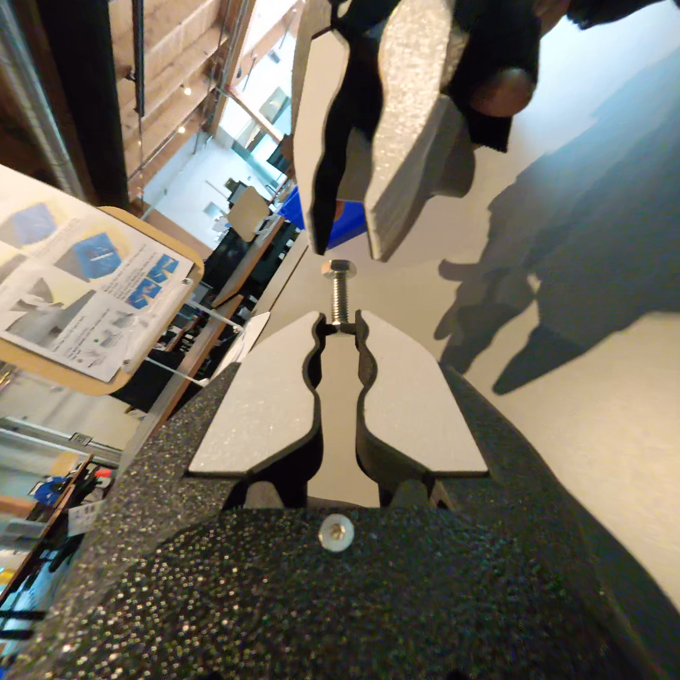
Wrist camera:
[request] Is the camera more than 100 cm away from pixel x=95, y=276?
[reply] Nope
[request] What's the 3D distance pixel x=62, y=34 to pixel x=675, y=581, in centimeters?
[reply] roughly 404 cm
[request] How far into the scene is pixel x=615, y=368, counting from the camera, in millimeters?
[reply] Estimated at 114 mm.
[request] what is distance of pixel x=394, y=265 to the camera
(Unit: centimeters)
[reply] Roughly 30 cm.
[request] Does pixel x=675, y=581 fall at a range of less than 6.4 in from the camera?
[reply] Yep
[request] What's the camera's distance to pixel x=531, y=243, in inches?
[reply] Its depth is about 7 in.
